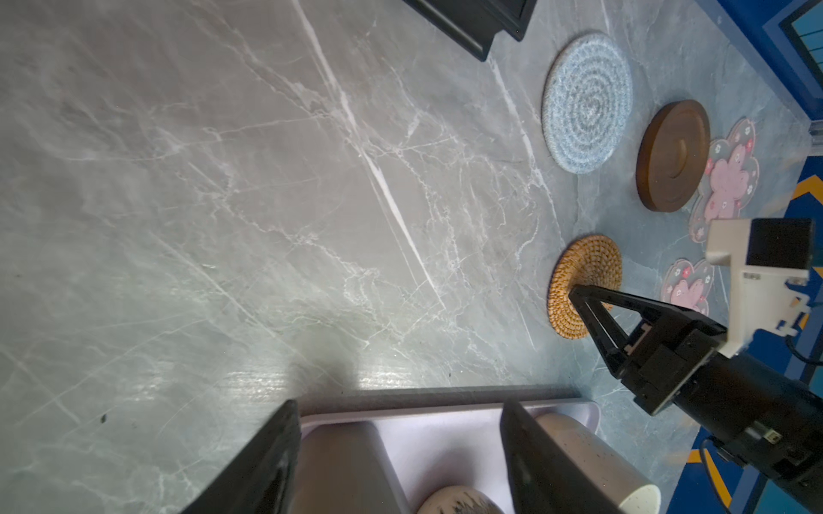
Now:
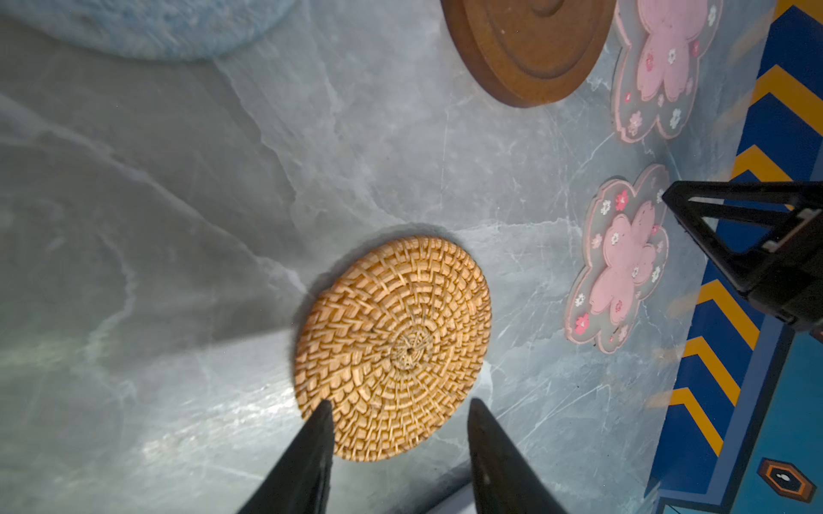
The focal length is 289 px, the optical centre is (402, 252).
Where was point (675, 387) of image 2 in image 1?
[696, 446]
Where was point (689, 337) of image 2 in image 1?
hidden
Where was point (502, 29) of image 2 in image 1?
[656, 180]
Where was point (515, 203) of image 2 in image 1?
[638, 252]
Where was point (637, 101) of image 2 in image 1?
[703, 222]
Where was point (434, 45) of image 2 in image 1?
[630, 180]
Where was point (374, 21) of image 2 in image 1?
[616, 169]
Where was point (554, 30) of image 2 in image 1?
[674, 184]
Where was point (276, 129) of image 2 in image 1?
[581, 197]
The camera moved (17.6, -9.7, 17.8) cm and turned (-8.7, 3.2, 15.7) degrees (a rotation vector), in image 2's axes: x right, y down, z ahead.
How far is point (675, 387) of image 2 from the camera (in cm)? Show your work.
In image 1: (696, 446)
Lens distortion: small, but non-square pixels can throw off triangulation
Estimated depth ≈ 44.8 cm
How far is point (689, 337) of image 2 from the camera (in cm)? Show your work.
In image 1: hidden, so can't triangulate
Estimated depth ≈ 43.3 cm
